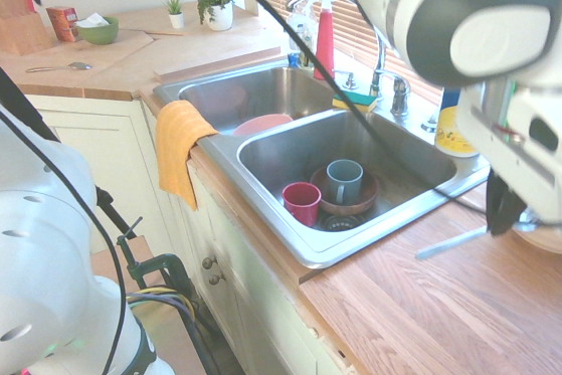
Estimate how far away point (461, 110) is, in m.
0.472
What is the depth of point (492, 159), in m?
0.449
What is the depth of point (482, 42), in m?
0.272
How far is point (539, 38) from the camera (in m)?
0.277
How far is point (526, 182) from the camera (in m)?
0.388
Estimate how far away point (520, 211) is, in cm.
45.6
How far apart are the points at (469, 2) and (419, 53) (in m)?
0.045
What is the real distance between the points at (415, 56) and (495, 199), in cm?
24.8
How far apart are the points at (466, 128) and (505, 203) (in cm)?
9.7
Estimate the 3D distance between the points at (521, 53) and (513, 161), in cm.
14.9
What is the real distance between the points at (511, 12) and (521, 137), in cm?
15.6
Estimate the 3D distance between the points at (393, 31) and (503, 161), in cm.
19.6
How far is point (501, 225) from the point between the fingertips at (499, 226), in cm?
2.5
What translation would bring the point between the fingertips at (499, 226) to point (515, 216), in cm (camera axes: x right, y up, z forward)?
0.5, 1.5, -3.1
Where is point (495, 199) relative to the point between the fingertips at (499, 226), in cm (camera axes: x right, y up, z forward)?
-1.7, 3.5, -2.8
